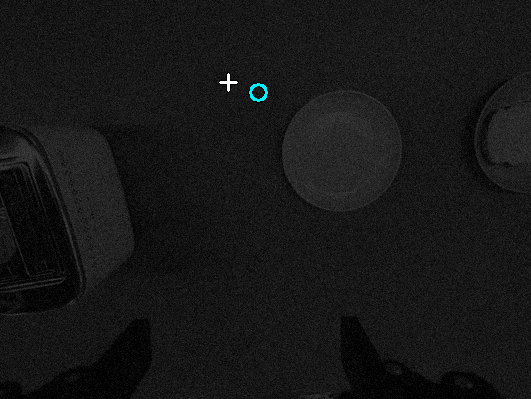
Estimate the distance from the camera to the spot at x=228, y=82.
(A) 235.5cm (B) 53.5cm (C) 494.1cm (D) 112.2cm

B

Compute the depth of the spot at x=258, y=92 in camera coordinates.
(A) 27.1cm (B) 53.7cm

B

